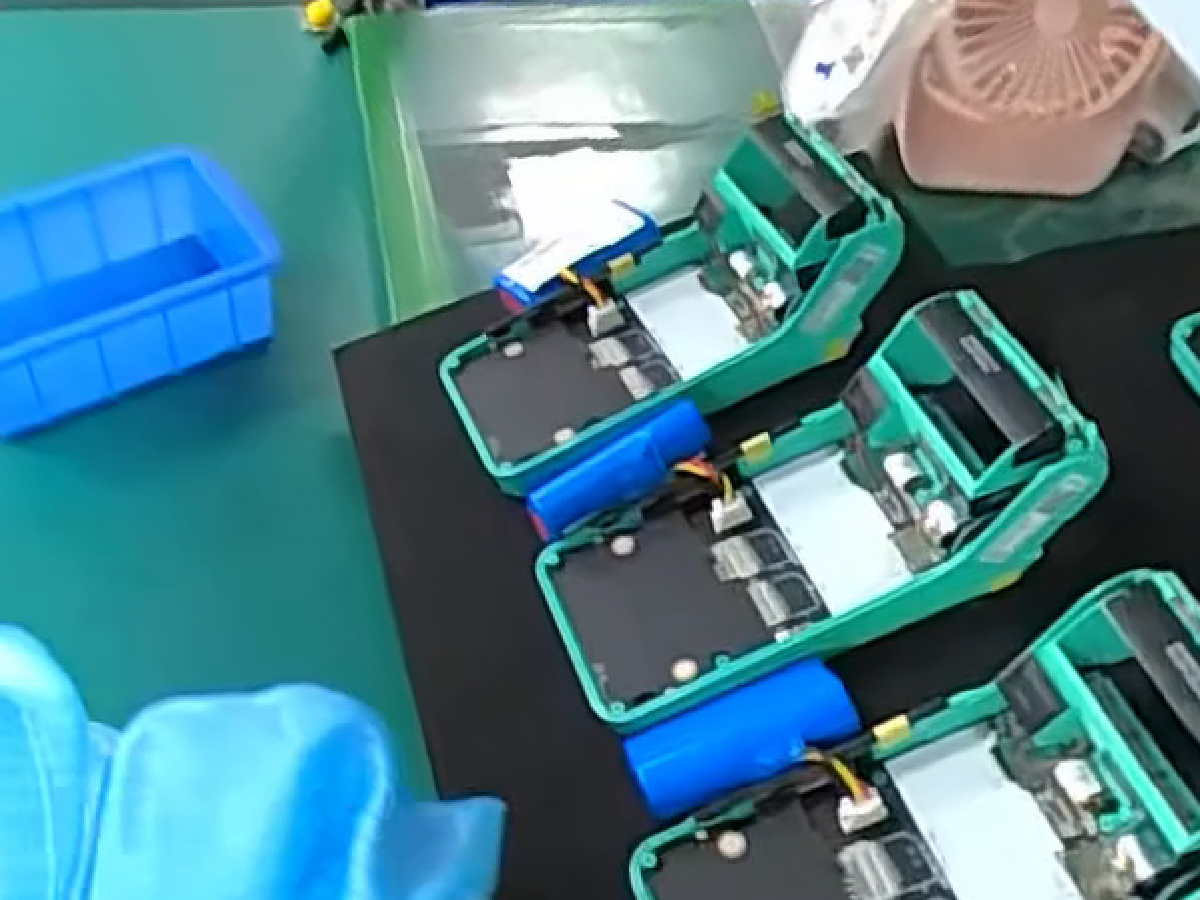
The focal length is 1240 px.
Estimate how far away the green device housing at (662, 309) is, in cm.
46.3
